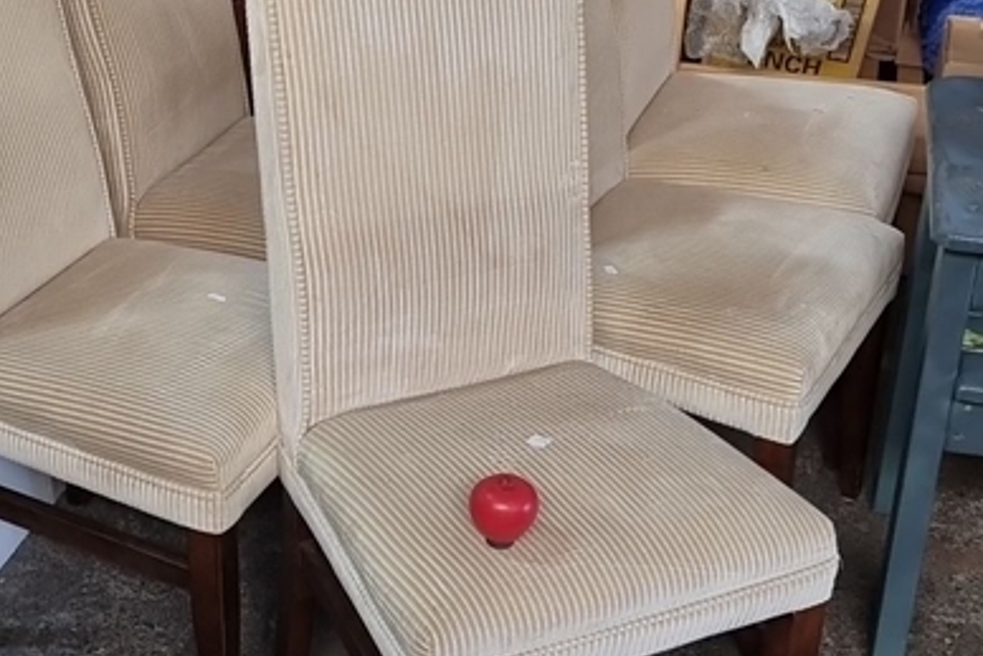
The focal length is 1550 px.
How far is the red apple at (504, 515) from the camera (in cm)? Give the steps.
Endpoints: (503, 472), (503, 549)
Physical size ≈ 6.7 cm
Size in the image = 549 − 472 = 77 px
Depth = focal length × physical size ÷ size in the image = 1550 × 6.7 ÷ 77 = 134.9 cm
